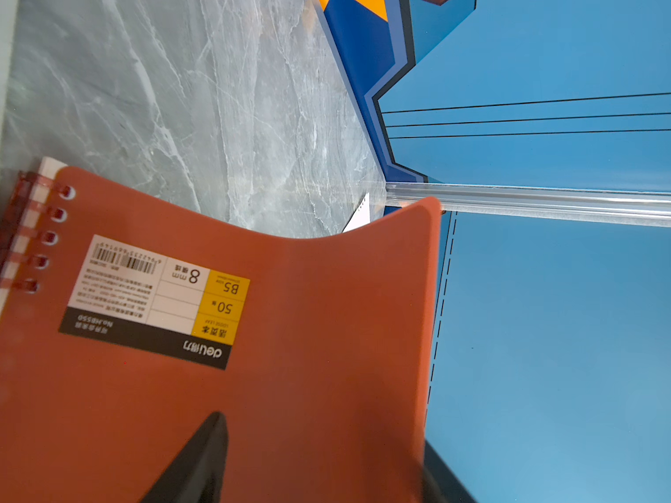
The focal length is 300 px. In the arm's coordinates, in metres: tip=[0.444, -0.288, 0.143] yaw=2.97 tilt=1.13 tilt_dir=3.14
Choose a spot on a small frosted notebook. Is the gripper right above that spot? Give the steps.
Small frosted notebook: pixel (160, 316)
Spot straight below the gripper: (165, 368)
Gap right in the image ≈ 0.007 m
Gap up in the image ≈ 0.017 m
Image right, in the arm's axes = (cos(yaw), sin(yaw)) = (cos(2.97), sin(2.97)) = (-0.985, 0.171)
Image up, in the arm's axes = (-sin(yaw), cos(yaw)) = (-0.171, -0.985)
Move = gap right × image right + gap up × image up = 0.007 × (-0.985, 0.171) + 0.017 × (-0.171, -0.985) = (-0.010, -0.016) m
Goal = tip + move = (0.444, -0.288) + (-0.010, -0.016) = (0.434, -0.304) m
Distance to move = √((-0.010)² + (-0.016)²) = 0.019 m
Lined up (within 0.02 m)? 0.019 < 0.02, so yes
